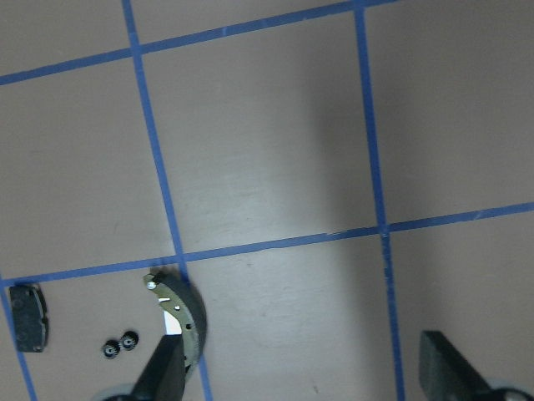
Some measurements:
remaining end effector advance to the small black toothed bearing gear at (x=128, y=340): 305 millimetres.
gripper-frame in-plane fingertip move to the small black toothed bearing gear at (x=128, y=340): Left: 190 millimetres, down: 150 millimetres.
